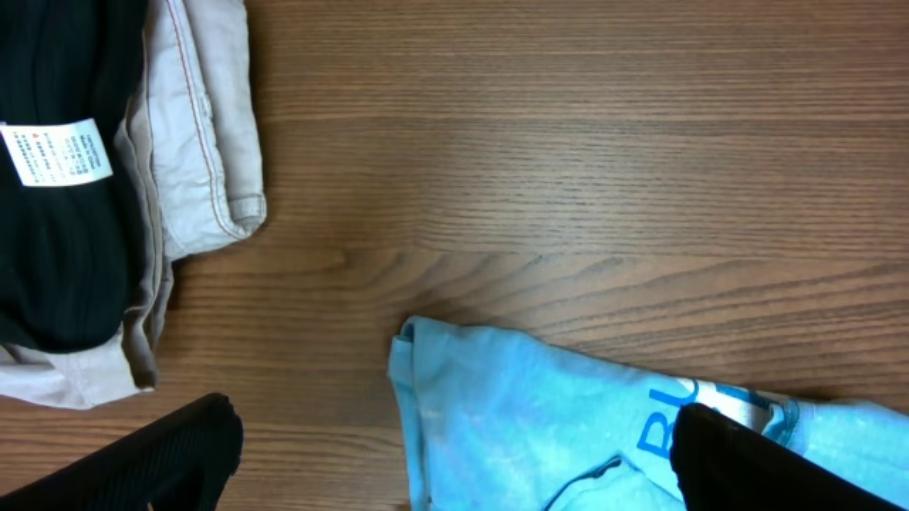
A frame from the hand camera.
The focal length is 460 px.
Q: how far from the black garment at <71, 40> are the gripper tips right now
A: Around 21.6 cm
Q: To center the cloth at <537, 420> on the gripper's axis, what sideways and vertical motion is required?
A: 5.2 cm right, then 14.9 cm down
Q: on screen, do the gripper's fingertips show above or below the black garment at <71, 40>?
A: Below
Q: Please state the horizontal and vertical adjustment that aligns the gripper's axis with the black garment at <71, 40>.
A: 15.5 cm left, then 6.9 cm up
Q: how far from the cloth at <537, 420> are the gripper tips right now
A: Around 21.4 cm
